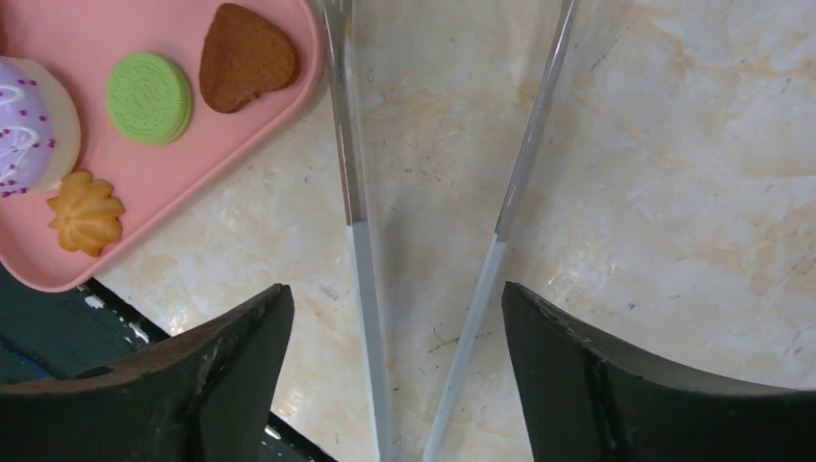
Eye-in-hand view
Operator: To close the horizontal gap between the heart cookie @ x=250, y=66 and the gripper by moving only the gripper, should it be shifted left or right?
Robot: Left.
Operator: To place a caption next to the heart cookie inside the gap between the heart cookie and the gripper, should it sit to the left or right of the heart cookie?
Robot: Right.
